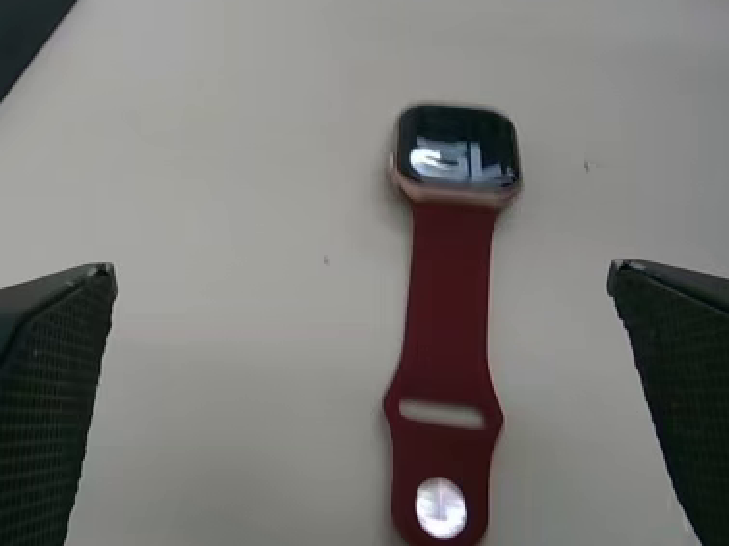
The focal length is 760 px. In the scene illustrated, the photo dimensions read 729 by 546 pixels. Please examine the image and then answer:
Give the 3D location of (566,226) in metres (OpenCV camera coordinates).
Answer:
(0.056, -0.013, 0.216)

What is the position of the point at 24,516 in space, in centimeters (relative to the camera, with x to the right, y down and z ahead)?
(-3.2, 2.3, 7.0)

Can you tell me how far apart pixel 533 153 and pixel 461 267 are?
1.90 inches

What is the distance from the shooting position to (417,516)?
0.169 m

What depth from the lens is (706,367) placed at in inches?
3.32

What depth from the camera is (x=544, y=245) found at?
0.212m

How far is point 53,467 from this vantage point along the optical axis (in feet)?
0.255

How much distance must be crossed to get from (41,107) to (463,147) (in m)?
0.143

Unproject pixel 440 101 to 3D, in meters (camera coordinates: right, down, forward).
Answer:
(0.025, -0.056, 0.246)

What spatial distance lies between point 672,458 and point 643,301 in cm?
1.9

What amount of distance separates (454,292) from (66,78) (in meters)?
0.159

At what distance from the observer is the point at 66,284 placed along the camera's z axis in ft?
0.287

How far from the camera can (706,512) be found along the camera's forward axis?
0.085 metres

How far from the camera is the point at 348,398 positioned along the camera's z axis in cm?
18.6

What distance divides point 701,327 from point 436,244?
0.424ft

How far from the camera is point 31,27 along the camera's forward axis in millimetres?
276

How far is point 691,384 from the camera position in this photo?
87 mm

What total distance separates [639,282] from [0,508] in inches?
2.99
